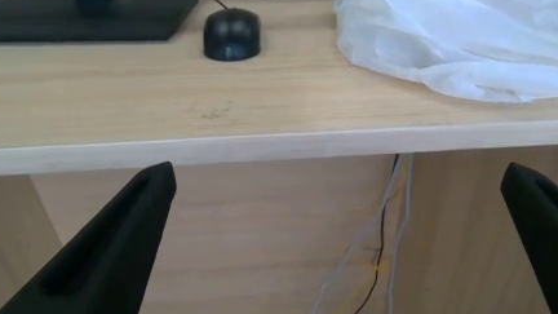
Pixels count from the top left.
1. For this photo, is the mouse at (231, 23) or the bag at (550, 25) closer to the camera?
The bag
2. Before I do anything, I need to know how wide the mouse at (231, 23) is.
Approx. 5.0 centimeters
